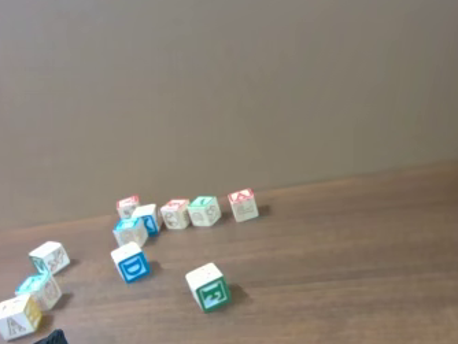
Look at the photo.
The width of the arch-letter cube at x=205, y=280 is 3.0 centimeters.
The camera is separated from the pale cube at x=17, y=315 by 43.7 centimeters.
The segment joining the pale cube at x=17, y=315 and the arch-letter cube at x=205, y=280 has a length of 19.5 centimeters.
